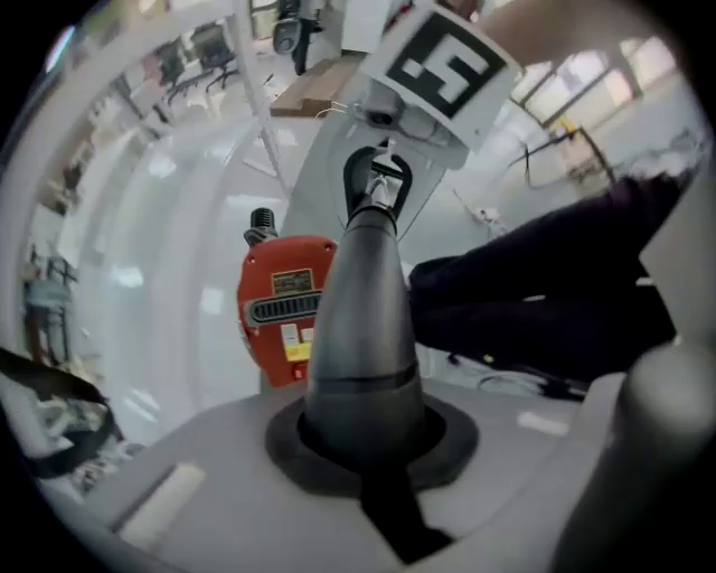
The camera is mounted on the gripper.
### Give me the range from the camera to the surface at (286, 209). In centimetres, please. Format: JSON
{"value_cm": 70.5}

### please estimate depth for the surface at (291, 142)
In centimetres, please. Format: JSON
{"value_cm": 104.2}

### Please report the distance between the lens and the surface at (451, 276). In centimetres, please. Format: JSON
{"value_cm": 42.4}

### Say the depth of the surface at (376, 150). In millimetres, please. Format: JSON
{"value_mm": 119}

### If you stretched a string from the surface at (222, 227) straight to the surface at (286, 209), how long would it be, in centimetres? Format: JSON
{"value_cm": 44.9}

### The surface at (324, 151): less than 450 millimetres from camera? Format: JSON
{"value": false}

